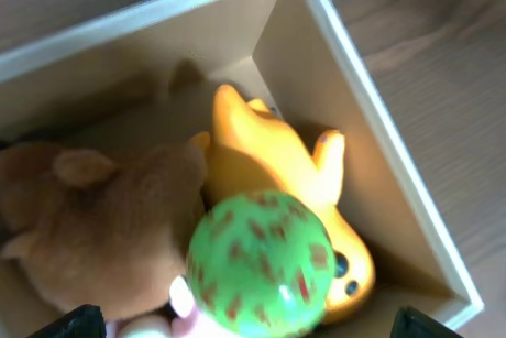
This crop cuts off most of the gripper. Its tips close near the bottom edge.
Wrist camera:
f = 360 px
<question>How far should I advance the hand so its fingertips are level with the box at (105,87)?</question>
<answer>The box at (105,87) is 13.0cm ahead.</answer>
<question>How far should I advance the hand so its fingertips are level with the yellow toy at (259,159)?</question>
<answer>The yellow toy at (259,159) is 10.7cm ahead.</answer>
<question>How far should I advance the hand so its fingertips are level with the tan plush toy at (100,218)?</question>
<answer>The tan plush toy at (100,218) is 6.6cm ahead.</answer>
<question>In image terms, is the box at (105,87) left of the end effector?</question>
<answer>yes</answer>
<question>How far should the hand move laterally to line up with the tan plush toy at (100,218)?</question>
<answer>Should be 6.1cm to the left.</answer>
